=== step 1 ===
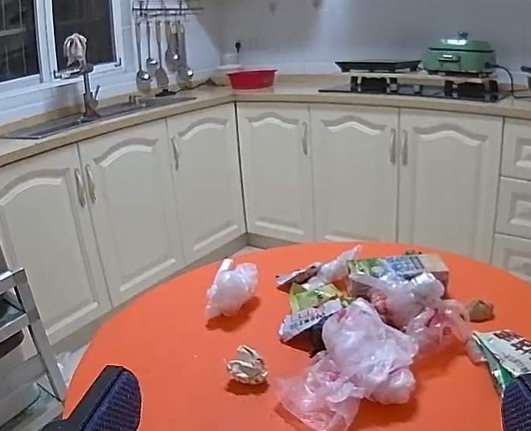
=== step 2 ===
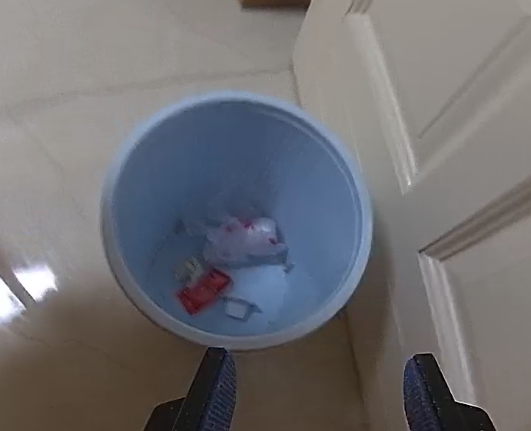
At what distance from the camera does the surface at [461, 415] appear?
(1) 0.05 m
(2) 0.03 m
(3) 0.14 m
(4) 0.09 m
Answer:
4
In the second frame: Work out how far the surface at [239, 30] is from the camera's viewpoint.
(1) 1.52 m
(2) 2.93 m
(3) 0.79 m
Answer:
3
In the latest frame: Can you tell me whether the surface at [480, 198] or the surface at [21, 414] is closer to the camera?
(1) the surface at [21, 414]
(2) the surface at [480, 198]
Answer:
2
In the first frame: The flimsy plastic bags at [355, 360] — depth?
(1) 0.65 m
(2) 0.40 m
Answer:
2
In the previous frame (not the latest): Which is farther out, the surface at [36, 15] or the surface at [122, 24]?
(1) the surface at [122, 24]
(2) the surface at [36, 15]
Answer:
1
